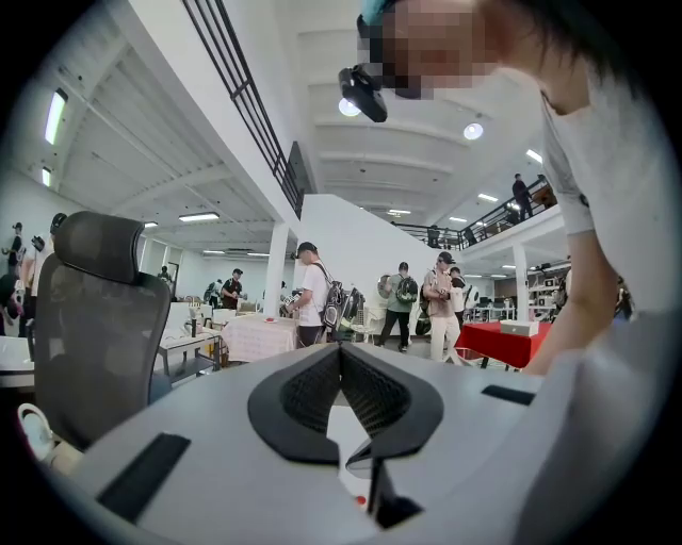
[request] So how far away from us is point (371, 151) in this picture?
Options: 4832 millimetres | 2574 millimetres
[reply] 4832 millimetres
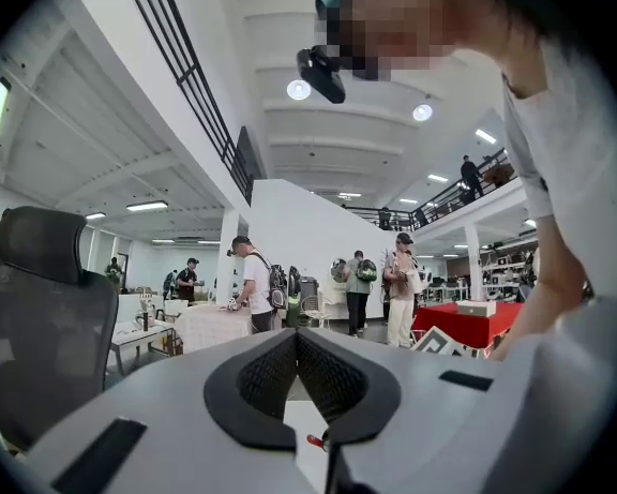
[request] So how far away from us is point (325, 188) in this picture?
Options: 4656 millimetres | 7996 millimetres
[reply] 7996 millimetres
